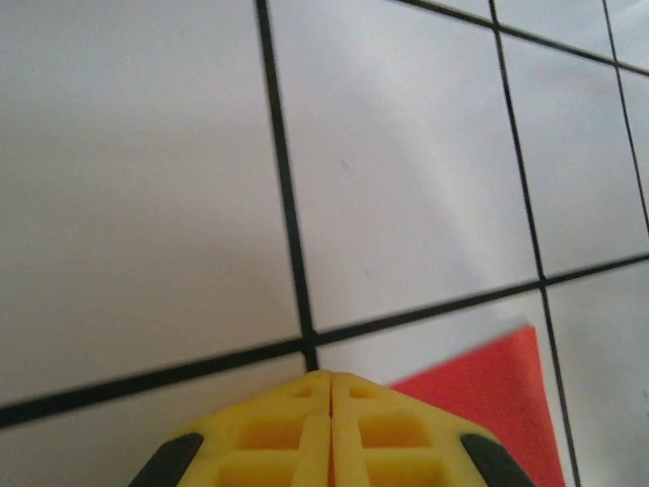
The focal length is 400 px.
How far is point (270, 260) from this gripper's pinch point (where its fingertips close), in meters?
0.03

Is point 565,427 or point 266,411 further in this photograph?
point 565,427

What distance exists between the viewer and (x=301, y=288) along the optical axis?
0.10 metres

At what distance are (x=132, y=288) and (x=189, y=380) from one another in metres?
0.02

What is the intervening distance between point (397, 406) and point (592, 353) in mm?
129

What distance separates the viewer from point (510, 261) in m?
0.14

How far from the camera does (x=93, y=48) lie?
80 millimetres

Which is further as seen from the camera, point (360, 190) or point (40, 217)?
point (360, 190)

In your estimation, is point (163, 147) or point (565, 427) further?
point (565, 427)

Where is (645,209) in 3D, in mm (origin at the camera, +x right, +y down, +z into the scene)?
(164, -18, 202)

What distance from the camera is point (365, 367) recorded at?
0.340 ft

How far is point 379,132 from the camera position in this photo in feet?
0.38

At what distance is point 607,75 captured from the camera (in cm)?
19.9

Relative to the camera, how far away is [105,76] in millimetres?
81

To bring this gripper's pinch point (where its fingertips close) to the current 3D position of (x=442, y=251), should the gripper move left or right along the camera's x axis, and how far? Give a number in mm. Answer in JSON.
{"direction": "right", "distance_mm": 35}

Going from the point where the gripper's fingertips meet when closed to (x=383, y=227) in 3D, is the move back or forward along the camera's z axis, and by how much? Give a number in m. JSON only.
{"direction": "forward", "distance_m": 0.019}

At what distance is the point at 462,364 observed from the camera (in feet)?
0.40

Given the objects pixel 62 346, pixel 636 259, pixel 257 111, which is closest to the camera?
pixel 62 346

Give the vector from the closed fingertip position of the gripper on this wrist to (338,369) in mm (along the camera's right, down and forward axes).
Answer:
(2, -3, 6)

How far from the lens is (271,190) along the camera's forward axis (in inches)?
3.80

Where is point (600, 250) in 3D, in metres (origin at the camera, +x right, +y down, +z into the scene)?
(0.121, 0.002, 0.173)

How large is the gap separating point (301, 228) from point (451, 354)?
61 millimetres

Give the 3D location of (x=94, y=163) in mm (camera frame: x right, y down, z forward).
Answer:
(-45, -16, 78)

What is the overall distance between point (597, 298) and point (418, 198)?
0.343 ft

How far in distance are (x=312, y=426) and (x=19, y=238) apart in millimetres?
61

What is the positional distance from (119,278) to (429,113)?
102mm

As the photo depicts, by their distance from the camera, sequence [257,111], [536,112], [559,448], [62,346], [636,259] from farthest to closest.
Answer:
[636,259] > [536,112] > [559,448] > [257,111] > [62,346]
